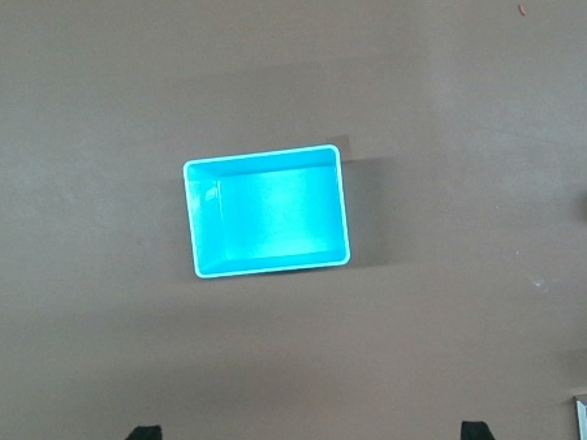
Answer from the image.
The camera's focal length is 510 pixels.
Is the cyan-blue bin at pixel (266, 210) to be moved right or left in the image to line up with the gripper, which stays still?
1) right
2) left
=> 1
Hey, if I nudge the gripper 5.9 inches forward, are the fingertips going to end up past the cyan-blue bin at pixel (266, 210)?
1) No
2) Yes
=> 1
